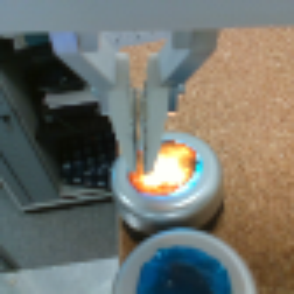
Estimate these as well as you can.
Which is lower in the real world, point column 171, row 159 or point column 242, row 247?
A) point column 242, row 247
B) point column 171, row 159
A

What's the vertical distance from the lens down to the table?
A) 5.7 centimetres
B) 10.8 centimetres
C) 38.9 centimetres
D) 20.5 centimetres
D

